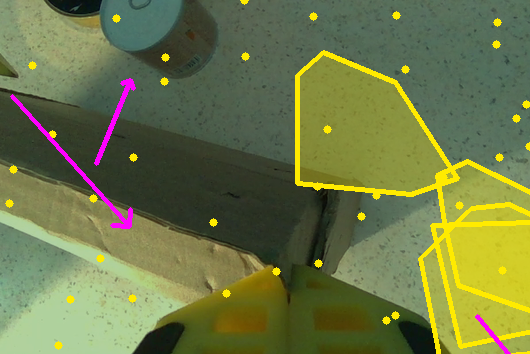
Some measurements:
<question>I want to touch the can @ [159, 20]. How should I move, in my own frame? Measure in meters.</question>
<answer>0.098m to the left, then 0.049m up, then 0.215m forward</answer>
